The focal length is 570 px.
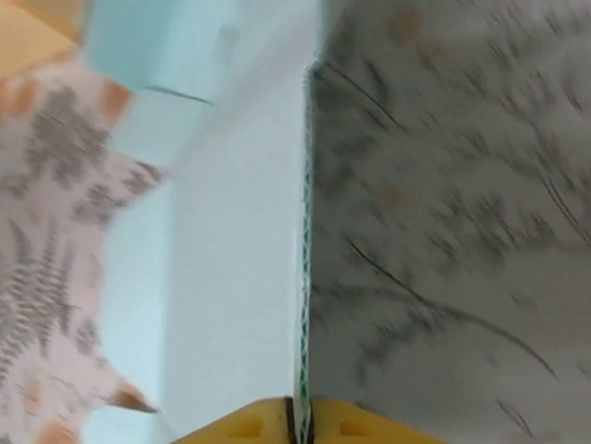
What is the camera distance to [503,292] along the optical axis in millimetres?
171

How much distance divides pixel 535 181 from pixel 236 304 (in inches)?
4.07

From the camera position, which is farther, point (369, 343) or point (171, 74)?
point (171, 74)

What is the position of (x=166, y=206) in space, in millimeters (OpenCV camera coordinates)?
(-57, -7, 250)

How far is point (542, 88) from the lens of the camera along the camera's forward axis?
178 millimetres

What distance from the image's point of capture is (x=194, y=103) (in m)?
0.260

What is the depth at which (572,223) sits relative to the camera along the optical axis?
16.4 cm

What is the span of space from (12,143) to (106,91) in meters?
0.092

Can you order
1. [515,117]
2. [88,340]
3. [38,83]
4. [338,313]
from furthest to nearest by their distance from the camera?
[38,83] → [88,340] → [338,313] → [515,117]

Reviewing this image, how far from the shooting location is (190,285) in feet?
0.732

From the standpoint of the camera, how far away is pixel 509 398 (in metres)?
0.164

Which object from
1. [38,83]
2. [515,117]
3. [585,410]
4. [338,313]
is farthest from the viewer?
[38,83]

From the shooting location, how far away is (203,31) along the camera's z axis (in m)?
0.268

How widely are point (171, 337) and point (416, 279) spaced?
105 mm

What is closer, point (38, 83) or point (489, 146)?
point (489, 146)

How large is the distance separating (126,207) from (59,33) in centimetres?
12.8

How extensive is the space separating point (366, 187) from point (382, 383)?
6.9 cm

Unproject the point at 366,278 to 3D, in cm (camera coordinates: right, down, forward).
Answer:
(2.5, 2.0, 19.8)

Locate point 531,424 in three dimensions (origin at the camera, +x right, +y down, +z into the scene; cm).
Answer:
(6.6, 5.7, 15.9)

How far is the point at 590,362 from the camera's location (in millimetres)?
154

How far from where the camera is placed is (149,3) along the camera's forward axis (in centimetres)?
27.6

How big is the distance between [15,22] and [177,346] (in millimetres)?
221

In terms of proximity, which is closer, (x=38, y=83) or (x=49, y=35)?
(x=49, y=35)
